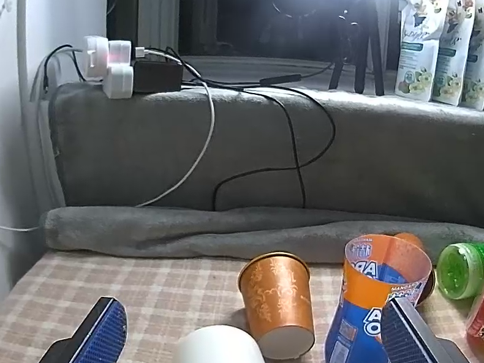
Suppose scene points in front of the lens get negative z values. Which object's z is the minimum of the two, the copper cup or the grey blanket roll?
the grey blanket roll
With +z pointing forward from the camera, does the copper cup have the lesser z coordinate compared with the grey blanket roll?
yes
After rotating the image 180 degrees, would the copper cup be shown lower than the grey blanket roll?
no
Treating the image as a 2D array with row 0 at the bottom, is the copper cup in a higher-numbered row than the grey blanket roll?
no
